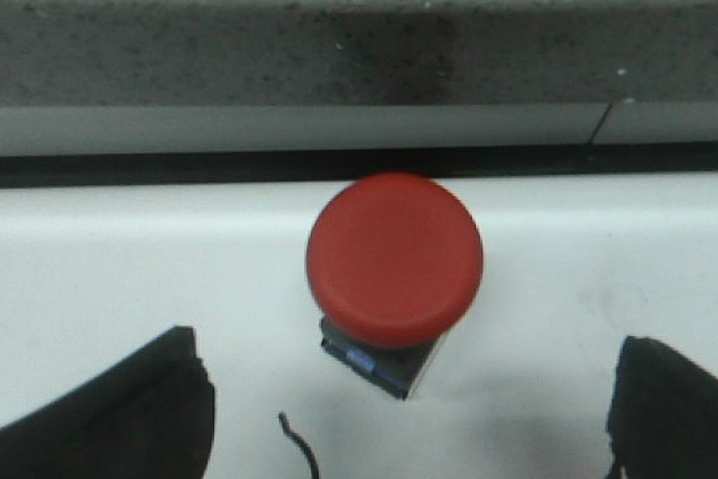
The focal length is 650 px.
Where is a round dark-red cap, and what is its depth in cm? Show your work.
Location: (394, 245)
Edge pixels: (307, 260), (481, 260)
Apparent size = 481 - 307 = 174 px
Physical size ≈ 3.7 cm
Depth = focal length × physical size / apparent size = 650 × 3.7 / 174 = 13.8 cm
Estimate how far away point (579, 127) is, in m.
0.217
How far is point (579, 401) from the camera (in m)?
0.197
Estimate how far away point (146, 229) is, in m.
0.218
